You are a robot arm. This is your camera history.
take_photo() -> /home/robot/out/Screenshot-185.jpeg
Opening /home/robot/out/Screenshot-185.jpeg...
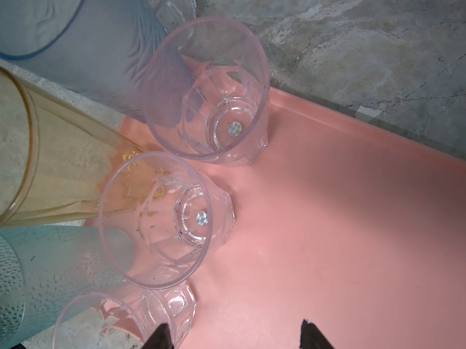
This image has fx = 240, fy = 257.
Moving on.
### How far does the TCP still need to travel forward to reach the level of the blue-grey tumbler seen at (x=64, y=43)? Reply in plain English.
8 cm more.

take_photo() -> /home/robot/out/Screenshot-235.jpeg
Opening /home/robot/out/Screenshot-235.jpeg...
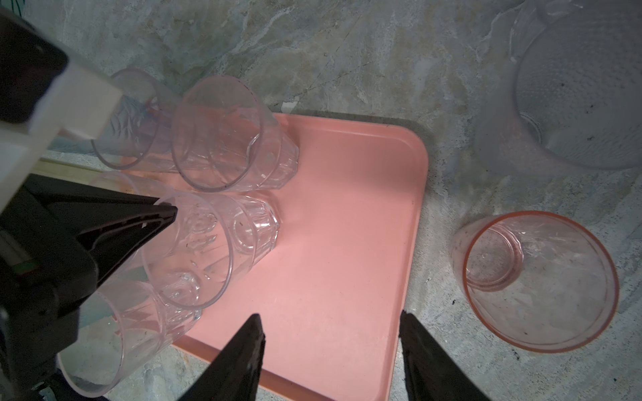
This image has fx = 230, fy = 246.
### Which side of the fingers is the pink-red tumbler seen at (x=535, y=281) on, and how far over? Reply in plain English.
Maybe 17 cm to the right.

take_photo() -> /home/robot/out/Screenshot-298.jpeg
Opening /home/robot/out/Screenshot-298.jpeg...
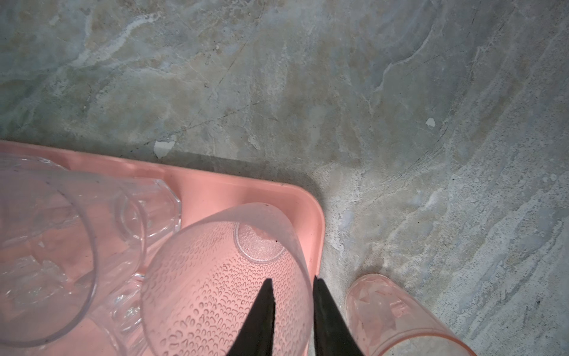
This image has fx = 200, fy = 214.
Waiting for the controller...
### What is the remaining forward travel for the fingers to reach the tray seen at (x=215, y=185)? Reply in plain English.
Around 10 cm to go.

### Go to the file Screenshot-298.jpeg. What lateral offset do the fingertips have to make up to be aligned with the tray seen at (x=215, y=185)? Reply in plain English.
I'd say 7 cm to the left.

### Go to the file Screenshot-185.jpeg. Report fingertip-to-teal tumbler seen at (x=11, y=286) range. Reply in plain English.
My estimate: 15 cm.

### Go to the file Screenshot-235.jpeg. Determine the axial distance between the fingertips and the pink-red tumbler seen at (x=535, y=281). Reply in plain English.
Something like 7 cm.

